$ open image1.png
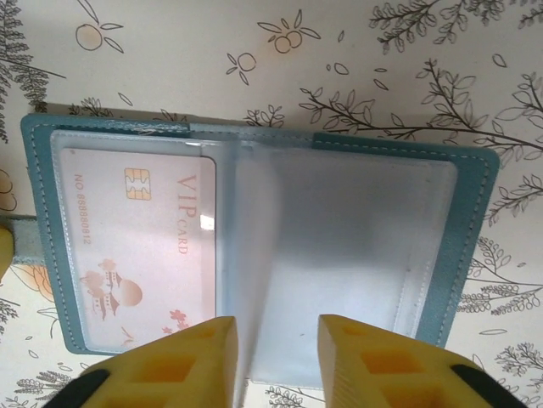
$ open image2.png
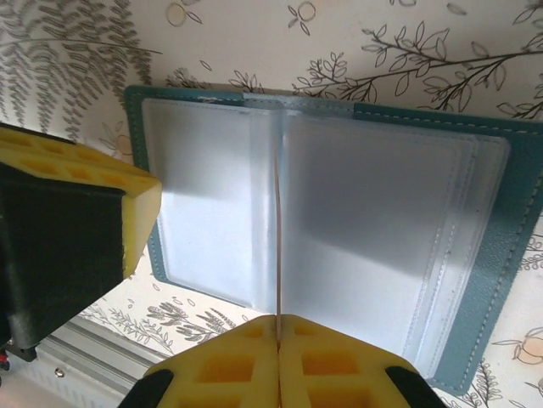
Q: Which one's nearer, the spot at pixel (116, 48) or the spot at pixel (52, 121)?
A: spot at pixel (116, 48)
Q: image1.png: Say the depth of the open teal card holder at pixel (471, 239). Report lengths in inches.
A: 4.9
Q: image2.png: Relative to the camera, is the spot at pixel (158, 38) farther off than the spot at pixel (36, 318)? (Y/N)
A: Y.
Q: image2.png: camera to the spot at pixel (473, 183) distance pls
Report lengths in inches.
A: 4.2
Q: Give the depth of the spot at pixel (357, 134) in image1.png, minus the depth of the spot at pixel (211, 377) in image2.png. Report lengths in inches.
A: 1.8
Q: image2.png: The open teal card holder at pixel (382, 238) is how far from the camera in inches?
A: 4.9
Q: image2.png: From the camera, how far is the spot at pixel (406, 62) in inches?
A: 4.1
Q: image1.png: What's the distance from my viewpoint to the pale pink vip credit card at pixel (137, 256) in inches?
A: 5.0
